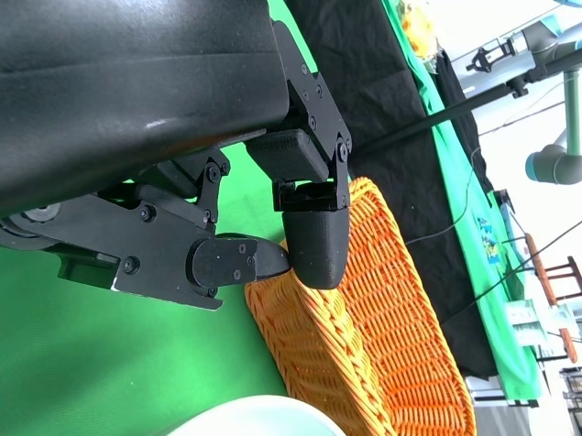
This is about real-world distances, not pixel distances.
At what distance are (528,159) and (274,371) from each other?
139.0 centimetres

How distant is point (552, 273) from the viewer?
3.211ft

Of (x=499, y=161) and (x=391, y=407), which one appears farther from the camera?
(x=499, y=161)

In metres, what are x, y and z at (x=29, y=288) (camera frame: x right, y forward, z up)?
(-0.123, 0.170, -0.033)

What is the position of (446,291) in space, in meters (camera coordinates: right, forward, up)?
(0.363, 0.830, -0.172)

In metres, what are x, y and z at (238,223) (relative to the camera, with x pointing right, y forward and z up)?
(-0.043, 0.303, -0.005)

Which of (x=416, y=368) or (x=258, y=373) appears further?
(x=416, y=368)

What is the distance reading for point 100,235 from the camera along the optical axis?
0.226 ft

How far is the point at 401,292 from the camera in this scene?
1.216ft

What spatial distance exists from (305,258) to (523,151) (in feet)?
5.92

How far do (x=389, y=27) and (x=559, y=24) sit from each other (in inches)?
28.84

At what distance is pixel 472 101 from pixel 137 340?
725mm

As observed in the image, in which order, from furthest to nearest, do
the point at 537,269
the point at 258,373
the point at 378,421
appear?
the point at 537,269 > the point at 258,373 > the point at 378,421

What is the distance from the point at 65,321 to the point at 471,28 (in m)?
1.44

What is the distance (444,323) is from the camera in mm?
851

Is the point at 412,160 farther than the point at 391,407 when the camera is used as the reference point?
Yes

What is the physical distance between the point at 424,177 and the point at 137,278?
797 millimetres

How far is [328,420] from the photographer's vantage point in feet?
0.59

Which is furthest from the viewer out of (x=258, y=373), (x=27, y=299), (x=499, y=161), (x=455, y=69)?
(x=499, y=161)

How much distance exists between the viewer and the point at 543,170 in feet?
4.07

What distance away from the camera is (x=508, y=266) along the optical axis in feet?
3.31

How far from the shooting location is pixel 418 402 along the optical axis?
1.224ft

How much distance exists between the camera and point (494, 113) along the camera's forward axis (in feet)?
5.25
